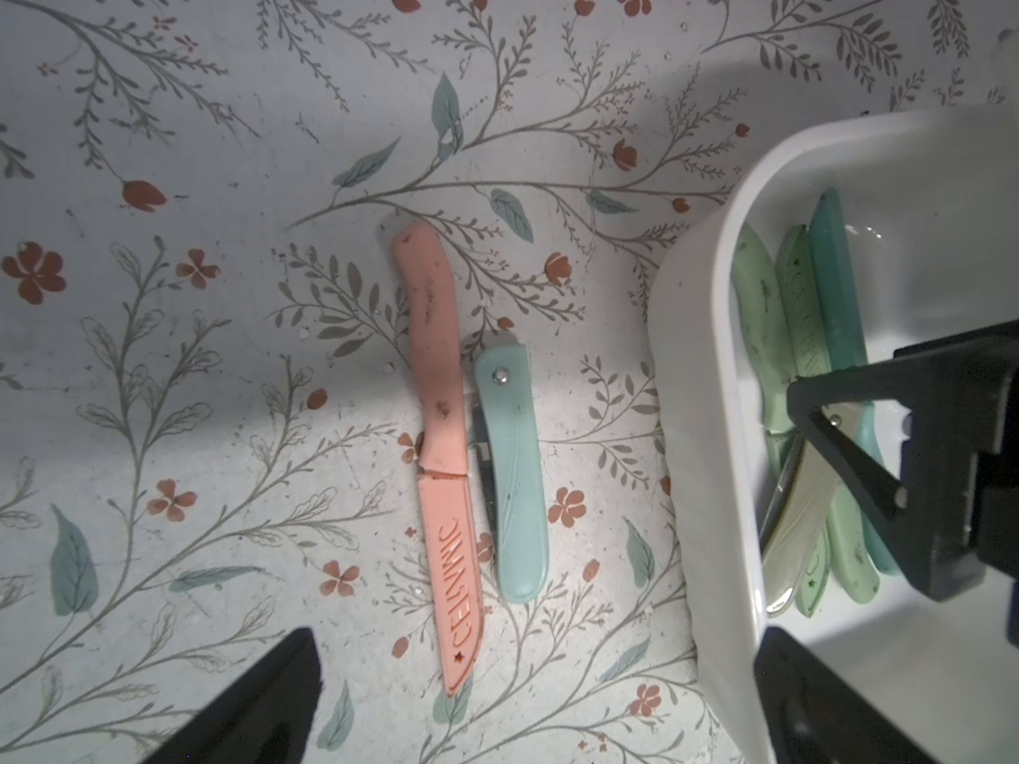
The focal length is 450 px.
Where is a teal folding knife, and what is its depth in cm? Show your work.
Position in the image: (512, 482)
Edges: (494, 341), (526, 602)
Apparent size = √((526 - 494)² + (602 - 341)²) = 263 px
Actual size ≈ 9.8 cm
Distance = focal length × actual size / apparent size = 450 × 9.8 / 263 = 16.8 cm
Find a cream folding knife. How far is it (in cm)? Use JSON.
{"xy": [803, 509], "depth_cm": 20.6}
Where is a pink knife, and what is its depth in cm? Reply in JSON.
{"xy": [441, 448], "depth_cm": 16.7}
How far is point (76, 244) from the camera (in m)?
0.144
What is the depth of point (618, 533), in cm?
19.6
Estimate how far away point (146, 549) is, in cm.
15.4
